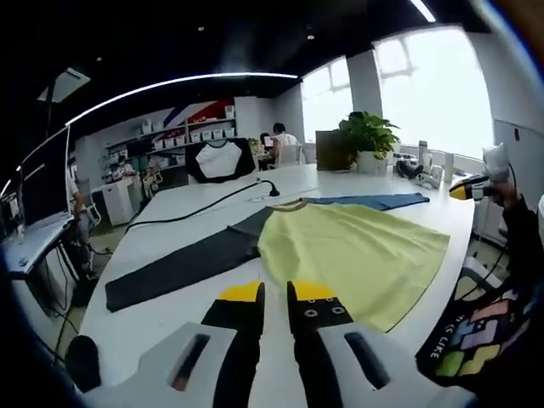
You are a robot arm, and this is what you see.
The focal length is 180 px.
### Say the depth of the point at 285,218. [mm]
439 mm

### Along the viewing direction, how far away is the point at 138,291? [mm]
196 mm

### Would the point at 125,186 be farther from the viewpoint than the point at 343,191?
yes

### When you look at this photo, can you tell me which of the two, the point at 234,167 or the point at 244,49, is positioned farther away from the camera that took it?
the point at 244,49

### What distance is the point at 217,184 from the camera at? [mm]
941 mm

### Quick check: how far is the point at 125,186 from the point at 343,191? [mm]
3649 mm

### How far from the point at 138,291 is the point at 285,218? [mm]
363 mm

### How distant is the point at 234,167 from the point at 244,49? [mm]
2822 mm

